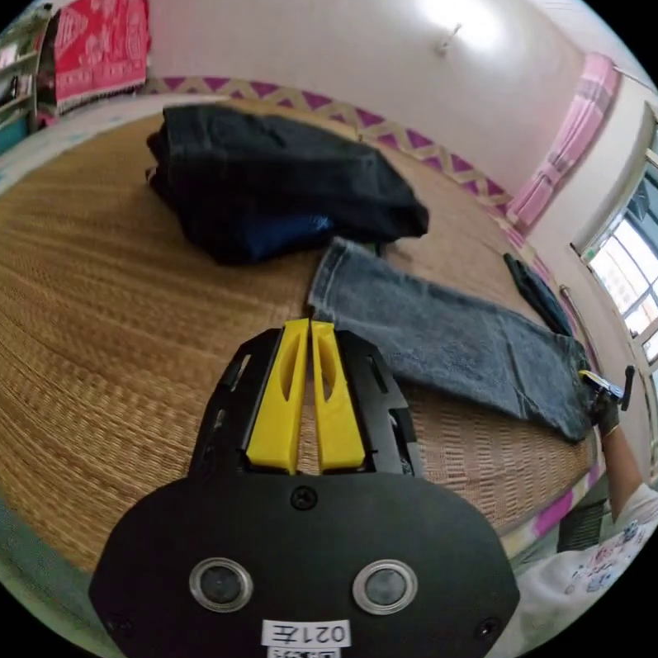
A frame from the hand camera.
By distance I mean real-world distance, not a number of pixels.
Estimate the distance that separates the spot at column 496, row 459 and the spot at column 172, row 234.
55.6 centimeters
Estimate the distance that separates the spot at column 157, row 264 and the spot at column 118, row 259.
5.8 centimeters
Estimate the distance that separates the spot at column 439, row 444 and the spot at column 477, row 236.
83.6 centimeters
How far does the spot at column 477, row 236 lie from the point of view of this shot?
75.7 centimeters
What's the range from the camera to the spot at column 172, row 234?
25.8 centimeters
As seen in the photo, which lies farther from the camera: the spot at column 118, row 259 or the spot at column 133, row 422?
the spot at column 118, row 259
camera to the spot at column 157, row 264 distance pls
22.6 centimeters
